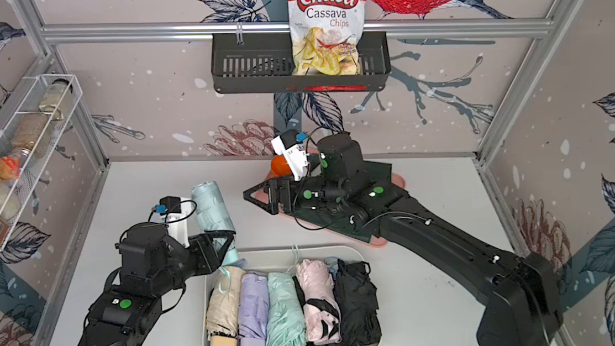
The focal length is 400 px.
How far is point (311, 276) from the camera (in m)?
0.858
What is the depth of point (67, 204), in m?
1.146
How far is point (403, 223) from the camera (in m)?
0.576
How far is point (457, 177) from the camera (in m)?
1.190
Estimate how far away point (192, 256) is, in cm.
68.2
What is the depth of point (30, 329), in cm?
92.3
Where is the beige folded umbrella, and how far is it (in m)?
(226, 294), 0.839 m
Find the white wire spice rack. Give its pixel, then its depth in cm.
(20, 147), 76.7 cm
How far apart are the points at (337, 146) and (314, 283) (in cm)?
34.5
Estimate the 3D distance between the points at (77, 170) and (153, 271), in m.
0.707
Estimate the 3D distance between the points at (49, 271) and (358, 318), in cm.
76.2
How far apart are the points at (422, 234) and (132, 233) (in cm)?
41.8
